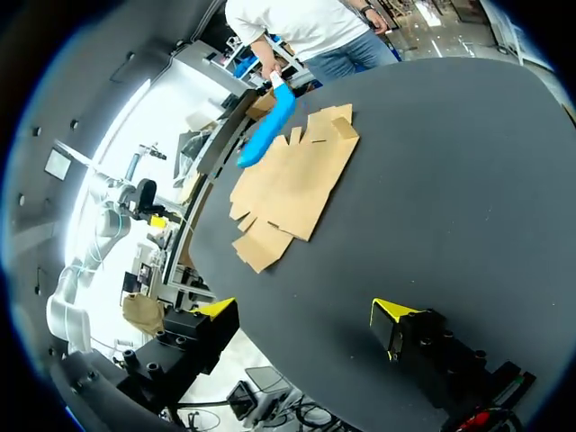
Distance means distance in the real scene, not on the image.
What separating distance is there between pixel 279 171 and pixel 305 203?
0.15 m

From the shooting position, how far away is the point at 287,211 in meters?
0.34

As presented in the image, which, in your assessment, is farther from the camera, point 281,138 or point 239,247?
point 281,138

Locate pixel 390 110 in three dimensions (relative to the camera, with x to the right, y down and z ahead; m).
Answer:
(0.159, -0.217, 0.266)

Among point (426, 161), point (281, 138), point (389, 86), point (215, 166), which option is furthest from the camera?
point (215, 166)

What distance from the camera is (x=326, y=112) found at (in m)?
0.35

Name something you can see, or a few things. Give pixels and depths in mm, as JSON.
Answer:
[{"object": "blank", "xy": [293, 180], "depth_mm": 366}]

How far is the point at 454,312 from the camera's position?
0.393 ft

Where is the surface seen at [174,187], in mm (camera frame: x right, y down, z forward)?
(-2107, -703, 2553)

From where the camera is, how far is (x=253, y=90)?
6.121ft

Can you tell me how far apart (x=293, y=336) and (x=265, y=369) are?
1010 mm

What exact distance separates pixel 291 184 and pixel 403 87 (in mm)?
319

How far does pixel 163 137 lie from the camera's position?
2290mm

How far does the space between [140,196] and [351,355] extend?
557 millimetres

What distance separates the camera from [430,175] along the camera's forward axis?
0.18 m

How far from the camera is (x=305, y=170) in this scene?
1.158 ft

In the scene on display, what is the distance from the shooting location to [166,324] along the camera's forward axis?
0.199 feet

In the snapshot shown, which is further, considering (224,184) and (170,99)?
(170,99)
